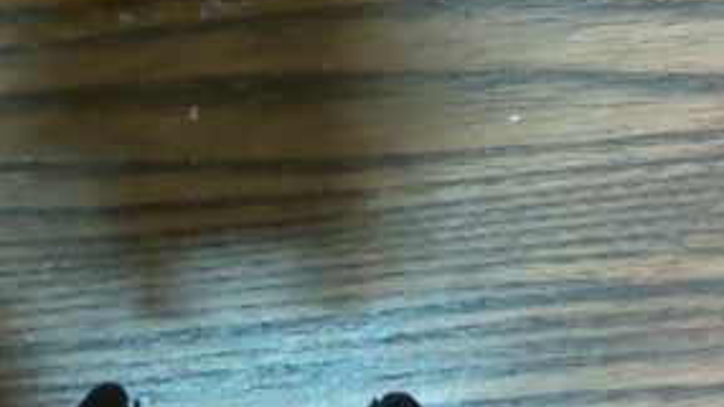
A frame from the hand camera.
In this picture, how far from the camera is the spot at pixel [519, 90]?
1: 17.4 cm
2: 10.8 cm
2
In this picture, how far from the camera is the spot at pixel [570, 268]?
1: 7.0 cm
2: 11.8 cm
2
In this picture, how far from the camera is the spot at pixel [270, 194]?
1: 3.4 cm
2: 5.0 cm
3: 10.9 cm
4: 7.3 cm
3
